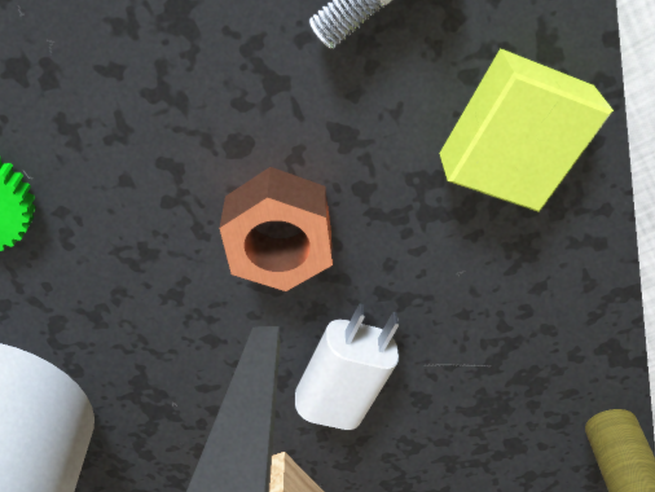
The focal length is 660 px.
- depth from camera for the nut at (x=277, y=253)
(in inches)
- It's about 8.5 in away.
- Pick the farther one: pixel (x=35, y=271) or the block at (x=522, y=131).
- Pixel (x=35, y=271) is further.
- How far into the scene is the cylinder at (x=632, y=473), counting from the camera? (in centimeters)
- Depth: 26.0 cm.
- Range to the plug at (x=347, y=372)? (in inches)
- Estimated at 9.3 in.
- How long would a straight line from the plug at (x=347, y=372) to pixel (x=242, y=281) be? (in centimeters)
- It comes to 4.9 cm.
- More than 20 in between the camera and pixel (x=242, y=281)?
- No
